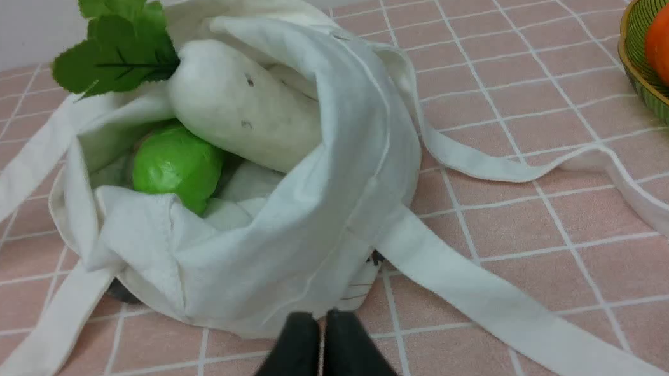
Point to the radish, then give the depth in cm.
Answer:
(243, 105), 30.5 cm

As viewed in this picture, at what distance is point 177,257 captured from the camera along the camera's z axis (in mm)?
224

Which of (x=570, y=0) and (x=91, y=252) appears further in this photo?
(x=570, y=0)

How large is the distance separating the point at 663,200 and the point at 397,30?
0.862 ft

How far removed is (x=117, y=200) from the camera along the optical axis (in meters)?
0.251

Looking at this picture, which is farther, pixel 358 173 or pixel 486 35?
pixel 486 35

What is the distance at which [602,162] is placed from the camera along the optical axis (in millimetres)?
345

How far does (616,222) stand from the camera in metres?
0.314

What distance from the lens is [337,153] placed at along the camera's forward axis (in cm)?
23.1

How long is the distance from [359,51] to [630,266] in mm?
171

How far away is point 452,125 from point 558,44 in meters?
0.136

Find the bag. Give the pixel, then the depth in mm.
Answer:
(294, 243), 228 mm

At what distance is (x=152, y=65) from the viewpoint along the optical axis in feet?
0.949

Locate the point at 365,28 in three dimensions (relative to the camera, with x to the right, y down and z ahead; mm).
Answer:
(27, -141, 516)

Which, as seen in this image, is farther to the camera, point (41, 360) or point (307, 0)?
point (307, 0)

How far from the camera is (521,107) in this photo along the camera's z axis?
40.1 cm

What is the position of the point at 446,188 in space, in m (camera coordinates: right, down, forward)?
(0.066, 0.000, 0.346)

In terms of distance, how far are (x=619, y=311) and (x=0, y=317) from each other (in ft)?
1.065

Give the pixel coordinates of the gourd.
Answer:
(177, 165)

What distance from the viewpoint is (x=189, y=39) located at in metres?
0.333
